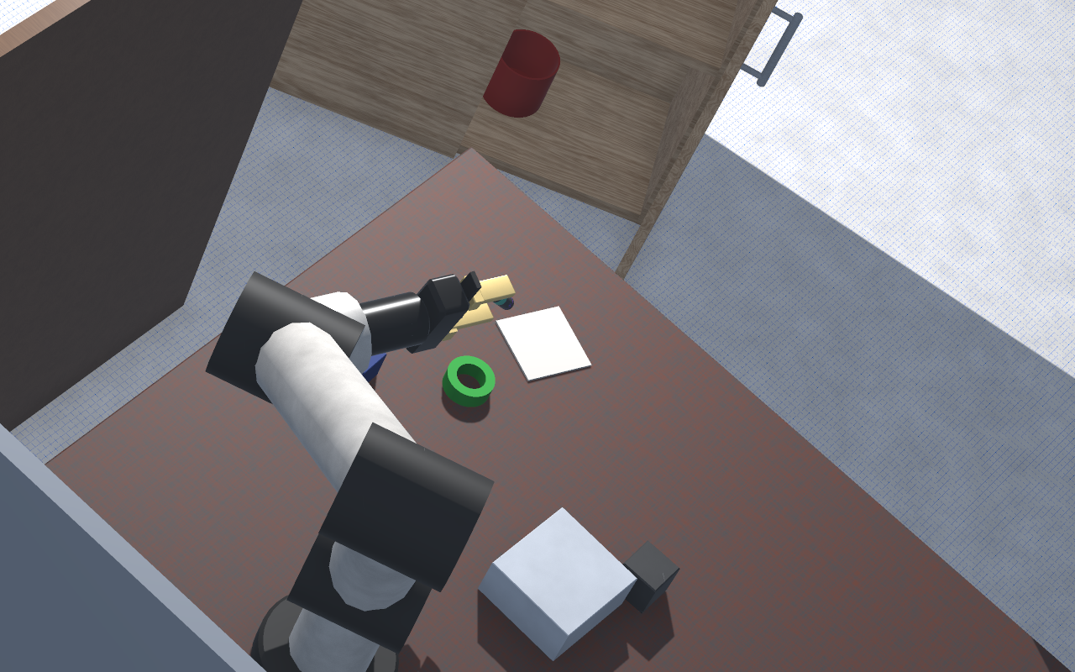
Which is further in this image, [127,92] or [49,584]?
[127,92]

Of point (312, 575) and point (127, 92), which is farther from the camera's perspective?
point (127, 92)

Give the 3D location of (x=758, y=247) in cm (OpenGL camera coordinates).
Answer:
(30.2, 12.1, -467.3)

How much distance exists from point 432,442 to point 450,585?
17.2 centimetres

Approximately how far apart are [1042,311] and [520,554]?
1.549 meters

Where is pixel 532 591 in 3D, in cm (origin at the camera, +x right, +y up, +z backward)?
(-0.5, -25.4, -340.0)

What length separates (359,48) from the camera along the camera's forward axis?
14.673 feet

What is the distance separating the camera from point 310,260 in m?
4.414

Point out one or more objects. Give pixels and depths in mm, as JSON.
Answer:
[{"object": "tile", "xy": [543, 343], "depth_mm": 3655}, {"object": "box", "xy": [557, 584], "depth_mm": 3415}]

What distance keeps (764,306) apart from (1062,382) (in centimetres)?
43.7

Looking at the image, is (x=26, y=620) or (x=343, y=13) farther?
(x=343, y=13)

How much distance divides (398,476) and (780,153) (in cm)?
199.6

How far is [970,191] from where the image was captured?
4865mm

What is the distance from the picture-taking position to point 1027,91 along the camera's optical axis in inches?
197.80

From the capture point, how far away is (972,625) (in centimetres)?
361.5

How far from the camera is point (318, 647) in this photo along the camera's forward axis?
3241 mm

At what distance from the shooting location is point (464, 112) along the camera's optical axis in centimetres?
452.0

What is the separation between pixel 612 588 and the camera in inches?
135.17
